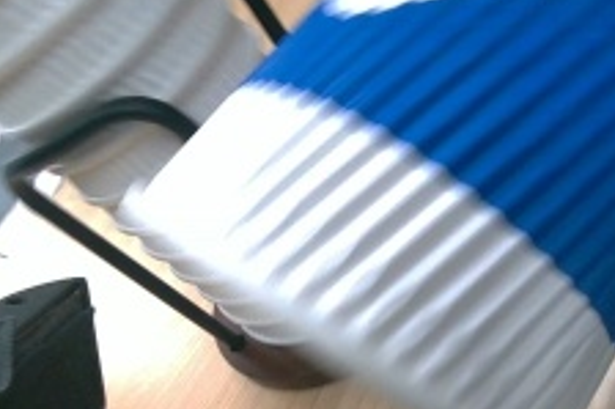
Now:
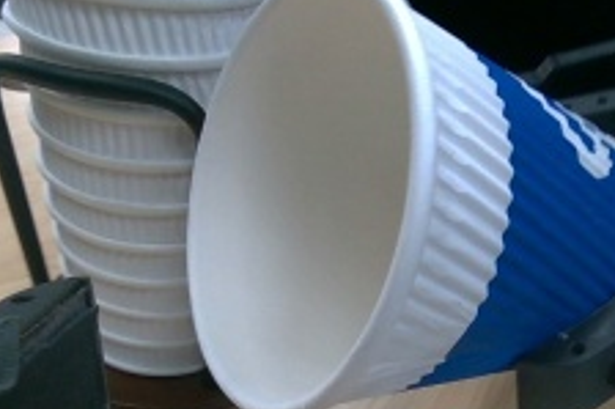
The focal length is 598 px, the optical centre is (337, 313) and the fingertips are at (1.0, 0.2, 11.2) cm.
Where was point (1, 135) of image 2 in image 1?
[64, 217]
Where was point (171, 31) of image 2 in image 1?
[81, 50]
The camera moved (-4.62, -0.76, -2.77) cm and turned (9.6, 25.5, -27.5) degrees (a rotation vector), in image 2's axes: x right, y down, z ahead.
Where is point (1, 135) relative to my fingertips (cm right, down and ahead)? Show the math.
Same point in image 1: (64, 217)
Lens distortion: small
Without the rotation = (64, 217) rotated by (-9.6, -25.5, 27.5) degrees = (-249, 72)
Disparity in x = -249 − 1 = -250 px
Pixels from centre = -249 − 337 = -586 px
Depth = (focal length × move right − pixels from centre × move ahead) ÷ disparity = (598 × (-4.62) − (-586) × (-2.77)) ÷ (-250) = (-2762.76 − 1623.22) ÷ (-250) = -4385.98 ÷ (-250) = 17.5 cm
Right of the camera = (x − centre x) × depth ÷ focal length = (1 − 337) × 17.5 ÷ 598 = -9.8 cm
Down from the camera = (y − centre y) × depth ÷ focal length = (135 − 313) × 17.5 ÷ 598 = -5.2 cm
From the fingertips = (right, down, depth) − fingertips = (-9.8, -5.2, 17.5) − (1.0, 0.2, 11.2) = (-10.8, -5.4, 6.3) cm
Between the fingers? no
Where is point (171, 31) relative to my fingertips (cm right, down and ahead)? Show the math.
Same point in image 1: (81, 50)
Lens distortion: small
Without the rotation = (81, 50) rotated by (-9.6, -25.5, 27.5) degrees = (-95, -68)
Disparity in x = -95 − 171 = -266 px
Pixels from centre = -95 − 337 = -432 px
Depth = (focal length × move right − pixels from centre × move ahead) ÷ disparity = (598 × (-4.62) − (-432) × (-2.77)) ÷ (-266) = (-2762.76 − 1196.64) ÷ (-266) = -3959.4 ÷ (-266) = 14.9 cm
Right of the camera = (x − centre x) × depth ÷ focal length = (171 − 337) × 14.9 ÷ 598 = -4.1 cm
Down from the camera = (y − centre y) × depth ÷ focal length = (31 − 313) × 14.9 ÷ 598 = -7.0 cm
From the fingertips = (right, down, depth) − fingertips = (-4.1, -7.0, 14.9) − (1.0, 0.2, 11.2) = (-5.1, -7.2, 3.7) cm
Between the fingers? no
